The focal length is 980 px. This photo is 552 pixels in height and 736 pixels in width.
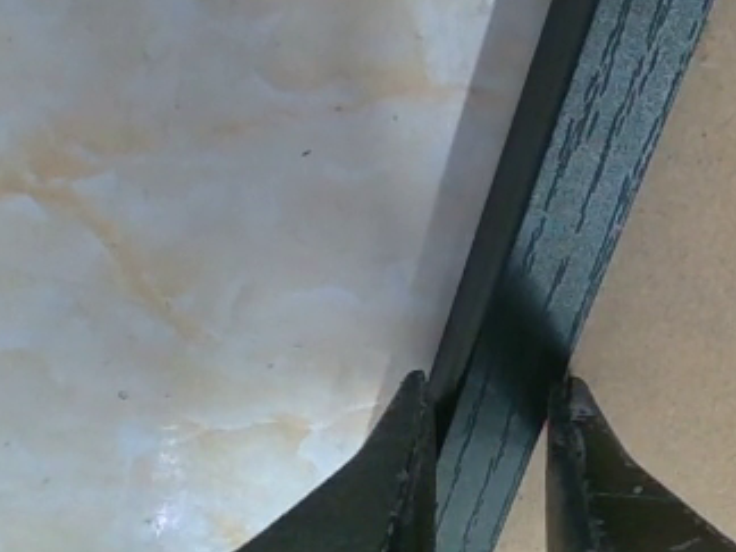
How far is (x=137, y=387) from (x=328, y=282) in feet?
0.11

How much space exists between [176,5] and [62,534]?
0.294ft

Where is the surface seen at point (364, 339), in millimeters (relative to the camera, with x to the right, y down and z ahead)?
(0, 10, 152)

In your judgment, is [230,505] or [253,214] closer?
[253,214]

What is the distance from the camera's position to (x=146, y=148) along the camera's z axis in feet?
0.44

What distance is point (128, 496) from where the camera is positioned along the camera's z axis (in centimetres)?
16.3

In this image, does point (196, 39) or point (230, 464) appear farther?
point (230, 464)

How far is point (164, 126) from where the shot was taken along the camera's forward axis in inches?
5.22

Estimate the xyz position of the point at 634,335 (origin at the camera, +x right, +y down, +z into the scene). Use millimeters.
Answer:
(42, 9, 148)

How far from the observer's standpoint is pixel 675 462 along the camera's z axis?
162 mm

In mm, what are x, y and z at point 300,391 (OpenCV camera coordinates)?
(-10, 18, 156)

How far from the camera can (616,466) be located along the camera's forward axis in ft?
0.34

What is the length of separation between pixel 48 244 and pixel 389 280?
0.05 meters

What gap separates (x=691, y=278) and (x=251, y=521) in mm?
83

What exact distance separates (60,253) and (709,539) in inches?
3.75

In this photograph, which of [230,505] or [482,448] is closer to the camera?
[482,448]

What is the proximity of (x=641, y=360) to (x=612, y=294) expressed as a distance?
0.56 inches

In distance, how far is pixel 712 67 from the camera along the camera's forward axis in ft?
0.42

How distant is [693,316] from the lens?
0.15 metres

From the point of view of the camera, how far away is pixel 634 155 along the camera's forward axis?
127 mm

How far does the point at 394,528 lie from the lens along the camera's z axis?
0.292 ft
